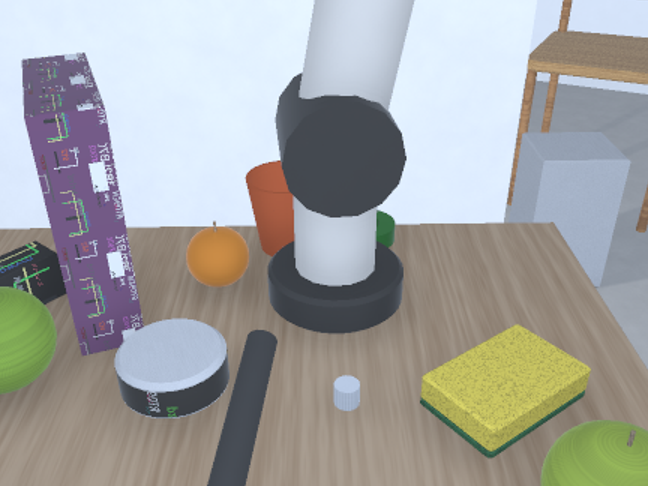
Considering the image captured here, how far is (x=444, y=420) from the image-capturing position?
48.7cm

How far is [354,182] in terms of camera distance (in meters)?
0.518

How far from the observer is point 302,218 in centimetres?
56.5

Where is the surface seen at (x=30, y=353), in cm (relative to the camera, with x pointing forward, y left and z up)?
(48.9, 21.7, -8.2)

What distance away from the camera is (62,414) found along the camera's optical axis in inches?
19.51

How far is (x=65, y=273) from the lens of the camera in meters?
0.513

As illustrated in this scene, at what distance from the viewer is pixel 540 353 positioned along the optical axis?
51.5 centimetres

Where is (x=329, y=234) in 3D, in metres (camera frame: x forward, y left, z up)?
(0.557, -0.004, 0.007)

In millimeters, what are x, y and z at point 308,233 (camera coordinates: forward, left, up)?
(566, 14, 8)

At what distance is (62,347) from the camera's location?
0.565 meters

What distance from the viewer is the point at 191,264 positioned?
2.035 ft

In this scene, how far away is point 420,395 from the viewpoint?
0.515 meters
